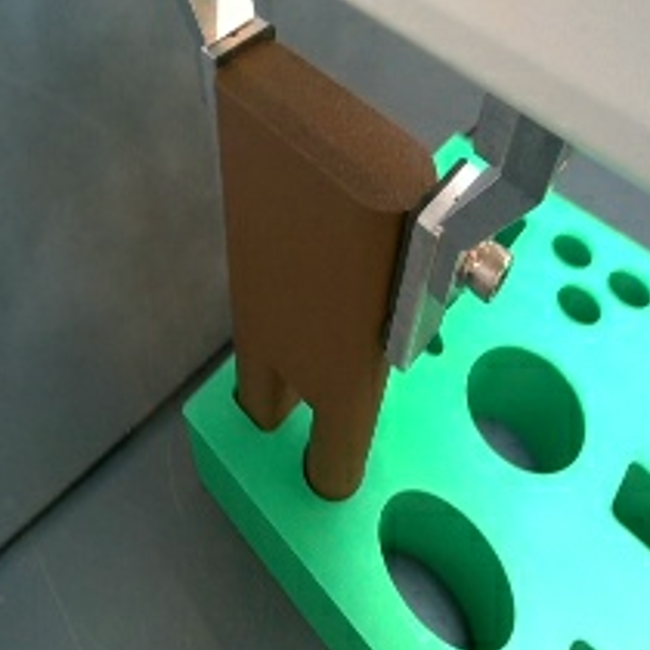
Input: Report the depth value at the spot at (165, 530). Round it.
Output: around 9 in
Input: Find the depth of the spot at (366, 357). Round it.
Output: around 6 in
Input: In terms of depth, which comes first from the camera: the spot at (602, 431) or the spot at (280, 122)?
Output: the spot at (280, 122)
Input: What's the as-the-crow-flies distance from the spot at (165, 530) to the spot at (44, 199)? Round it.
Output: around 5 in
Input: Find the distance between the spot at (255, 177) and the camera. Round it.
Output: around 5 in
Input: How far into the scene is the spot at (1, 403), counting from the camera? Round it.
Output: around 9 in
